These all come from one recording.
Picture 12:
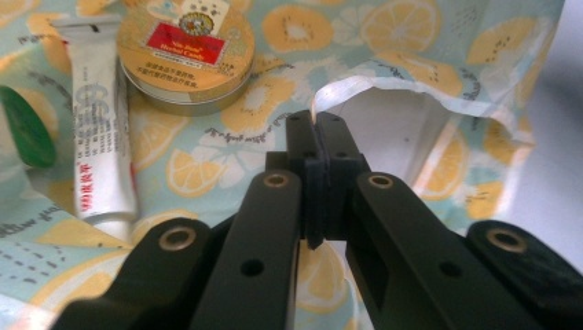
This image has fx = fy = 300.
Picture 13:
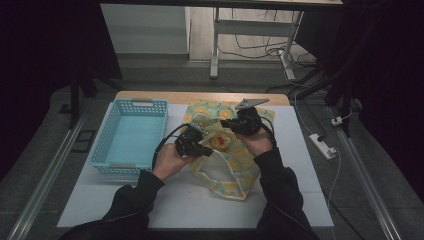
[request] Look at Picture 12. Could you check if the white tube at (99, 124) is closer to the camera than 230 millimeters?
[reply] yes
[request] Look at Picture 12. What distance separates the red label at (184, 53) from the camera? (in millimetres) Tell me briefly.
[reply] It's 173 millimeters away.
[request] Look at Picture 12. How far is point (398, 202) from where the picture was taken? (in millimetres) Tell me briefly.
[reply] I'd say 68 millimeters.
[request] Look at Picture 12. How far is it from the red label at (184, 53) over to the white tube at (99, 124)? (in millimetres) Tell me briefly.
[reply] I get 61 millimeters.
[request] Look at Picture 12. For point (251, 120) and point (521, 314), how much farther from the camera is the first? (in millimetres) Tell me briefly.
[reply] The gap is 142 millimeters.
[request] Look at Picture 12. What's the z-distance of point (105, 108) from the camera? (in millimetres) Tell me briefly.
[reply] 157 millimeters.
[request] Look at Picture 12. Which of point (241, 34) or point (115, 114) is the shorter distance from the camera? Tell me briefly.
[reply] Should be point (115, 114).
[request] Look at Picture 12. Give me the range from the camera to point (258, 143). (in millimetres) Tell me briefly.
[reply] Somewhere near 178 millimeters.
